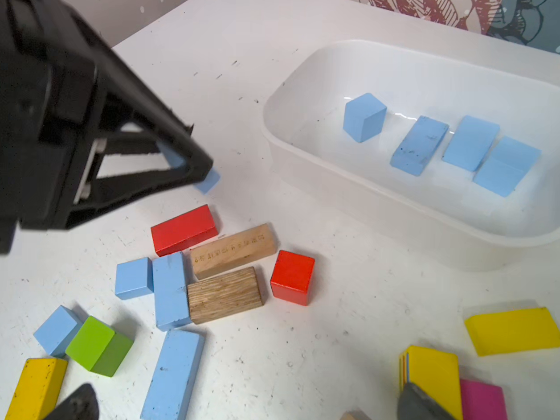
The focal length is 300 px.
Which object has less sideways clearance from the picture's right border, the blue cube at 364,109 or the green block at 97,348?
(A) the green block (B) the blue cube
(B) the blue cube
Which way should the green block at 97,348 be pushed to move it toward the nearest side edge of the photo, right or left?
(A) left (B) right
(A) left
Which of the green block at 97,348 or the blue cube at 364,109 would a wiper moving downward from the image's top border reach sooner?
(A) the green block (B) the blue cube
(B) the blue cube
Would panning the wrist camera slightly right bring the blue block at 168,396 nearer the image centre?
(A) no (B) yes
(A) no
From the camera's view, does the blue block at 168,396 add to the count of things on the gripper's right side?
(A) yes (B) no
(B) no
